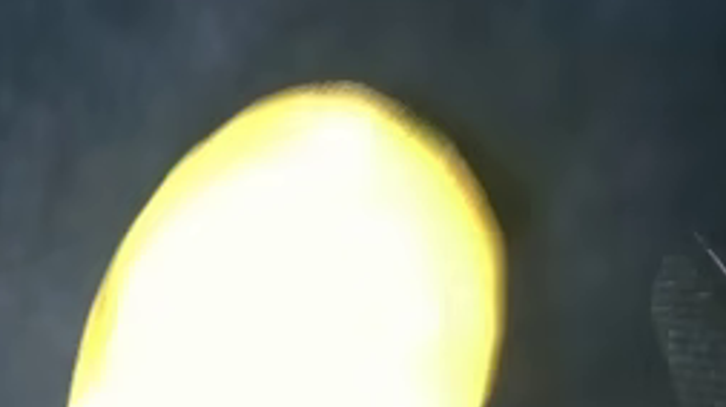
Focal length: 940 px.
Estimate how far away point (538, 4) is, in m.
0.141
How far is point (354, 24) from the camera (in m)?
0.143
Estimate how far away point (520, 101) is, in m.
0.149
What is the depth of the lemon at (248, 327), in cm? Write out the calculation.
Physical size ~ 5.6 cm
Endpoints: (103, 279), (482, 405)
Size in the image = sqrt((482 - 103)**2 + (405 - 279)**2) = 399 px
Distance from the camera = focal length * physical size / size in the image = 940 * 5.6 / 399 = 13.2 cm
